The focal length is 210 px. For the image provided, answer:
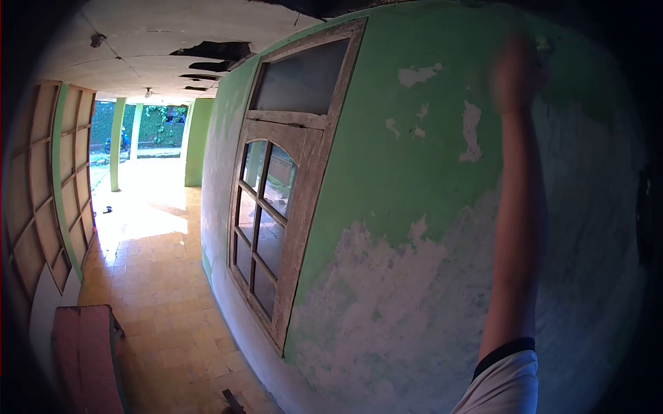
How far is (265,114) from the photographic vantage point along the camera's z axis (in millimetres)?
844

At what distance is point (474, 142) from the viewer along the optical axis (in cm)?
29.2

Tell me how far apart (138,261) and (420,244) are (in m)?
3.226

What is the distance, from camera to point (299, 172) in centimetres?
67.7

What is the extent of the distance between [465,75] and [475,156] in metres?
0.169

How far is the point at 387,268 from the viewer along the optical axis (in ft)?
1.486

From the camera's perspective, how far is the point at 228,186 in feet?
4.128

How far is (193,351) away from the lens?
1349 mm

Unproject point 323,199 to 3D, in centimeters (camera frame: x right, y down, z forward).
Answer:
(-1.8, -5.0, 59.6)

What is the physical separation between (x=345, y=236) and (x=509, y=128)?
1.438 ft

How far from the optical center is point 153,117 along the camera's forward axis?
741.9cm

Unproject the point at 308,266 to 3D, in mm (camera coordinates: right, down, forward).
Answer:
(-66, 156, 663)

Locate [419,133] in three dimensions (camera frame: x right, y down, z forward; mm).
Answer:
(179, -167, 372)

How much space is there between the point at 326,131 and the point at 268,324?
968mm

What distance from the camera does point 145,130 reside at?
7.391 metres

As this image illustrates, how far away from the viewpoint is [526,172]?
17.6 centimetres
